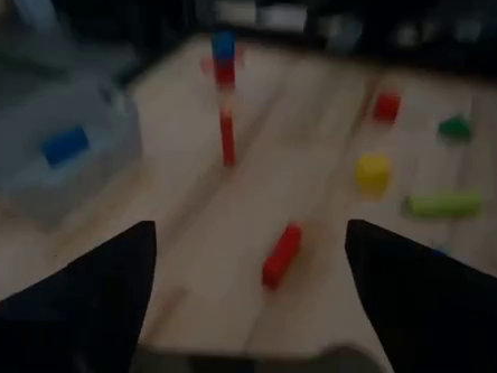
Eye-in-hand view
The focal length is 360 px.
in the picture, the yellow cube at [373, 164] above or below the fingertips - Above.
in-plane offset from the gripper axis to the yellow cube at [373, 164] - Right 16.3 cm and down 7.4 cm.
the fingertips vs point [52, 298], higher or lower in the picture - Higher.
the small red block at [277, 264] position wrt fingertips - Right 4.1 cm, down 13.9 cm and forward 19.3 cm.
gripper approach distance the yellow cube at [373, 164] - 29.8 cm.
